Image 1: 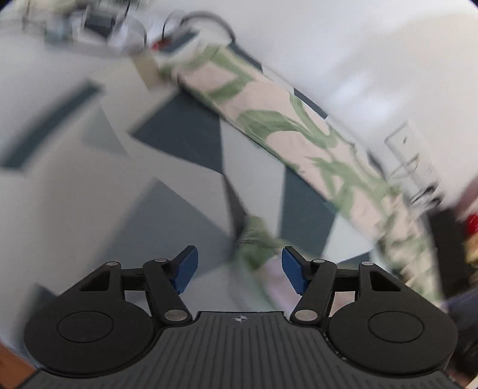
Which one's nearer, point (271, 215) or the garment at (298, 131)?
point (271, 215)
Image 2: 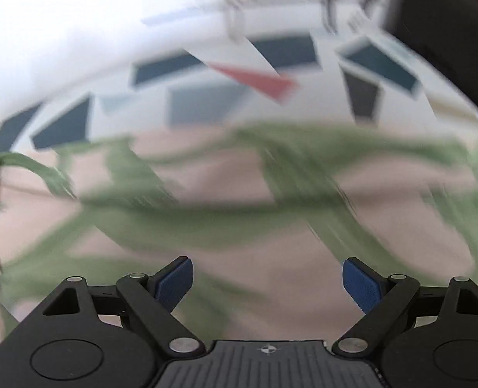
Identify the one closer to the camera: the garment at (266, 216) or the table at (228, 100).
the garment
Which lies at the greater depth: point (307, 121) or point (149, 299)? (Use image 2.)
point (307, 121)
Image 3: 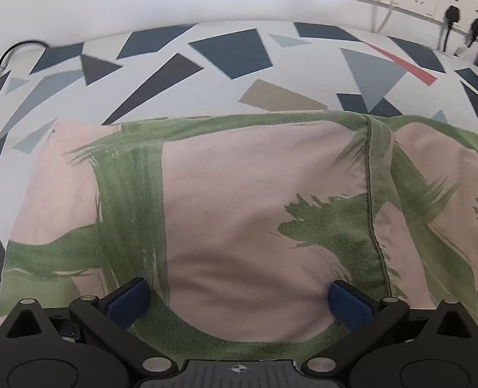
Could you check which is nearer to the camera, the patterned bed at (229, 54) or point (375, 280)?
point (375, 280)
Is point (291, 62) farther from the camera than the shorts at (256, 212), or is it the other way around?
point (291, 62)
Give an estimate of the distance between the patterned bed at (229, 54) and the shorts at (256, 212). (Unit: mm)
249 mm
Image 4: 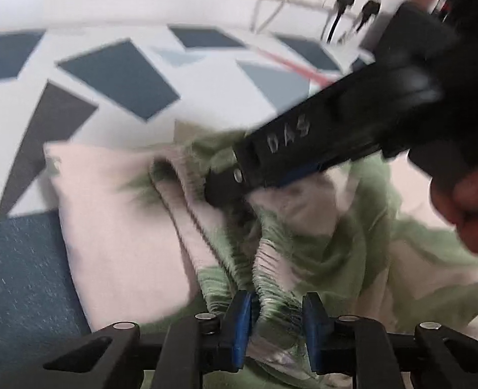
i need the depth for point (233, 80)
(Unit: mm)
401 mm
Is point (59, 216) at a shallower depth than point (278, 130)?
nope
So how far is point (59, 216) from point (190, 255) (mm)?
85 mm
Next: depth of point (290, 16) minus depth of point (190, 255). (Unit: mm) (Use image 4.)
377 mm
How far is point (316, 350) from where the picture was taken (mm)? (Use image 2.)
59 mm
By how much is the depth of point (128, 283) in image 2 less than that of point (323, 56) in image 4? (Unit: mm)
476 mm
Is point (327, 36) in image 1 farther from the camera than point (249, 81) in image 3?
yep
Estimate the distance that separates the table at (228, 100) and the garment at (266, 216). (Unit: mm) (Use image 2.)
158 mm
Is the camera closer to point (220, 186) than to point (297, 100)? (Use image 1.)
yep
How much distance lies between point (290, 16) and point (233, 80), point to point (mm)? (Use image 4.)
259 mm
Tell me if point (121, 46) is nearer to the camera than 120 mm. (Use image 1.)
nope
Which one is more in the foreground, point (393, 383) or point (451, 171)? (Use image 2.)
point (393, 383)
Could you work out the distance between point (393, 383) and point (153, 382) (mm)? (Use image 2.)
49 mm
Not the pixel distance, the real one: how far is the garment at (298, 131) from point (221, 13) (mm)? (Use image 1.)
325 mm
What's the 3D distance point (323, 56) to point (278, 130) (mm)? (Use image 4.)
485 mm
